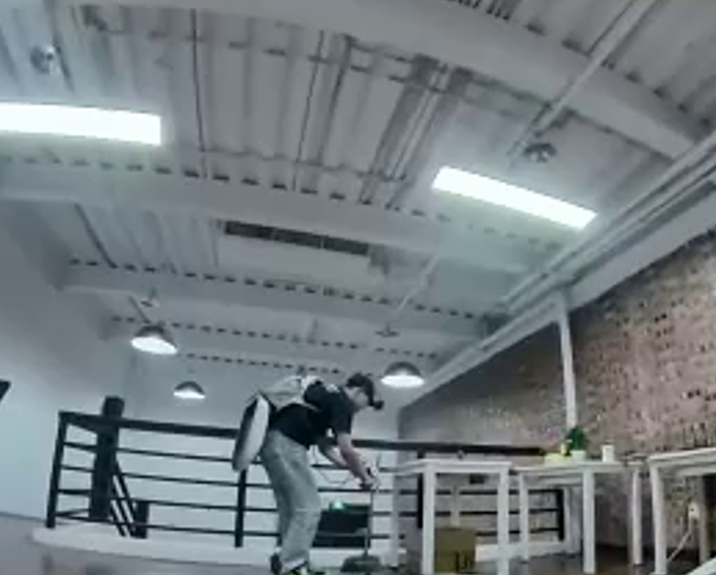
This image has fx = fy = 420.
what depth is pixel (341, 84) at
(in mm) 2736 mm
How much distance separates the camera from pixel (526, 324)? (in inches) 186 in
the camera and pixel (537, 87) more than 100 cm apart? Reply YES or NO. YES
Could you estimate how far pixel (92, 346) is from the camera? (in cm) 551 cm
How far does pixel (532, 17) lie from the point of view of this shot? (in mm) 2164 mm
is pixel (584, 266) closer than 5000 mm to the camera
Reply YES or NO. YES
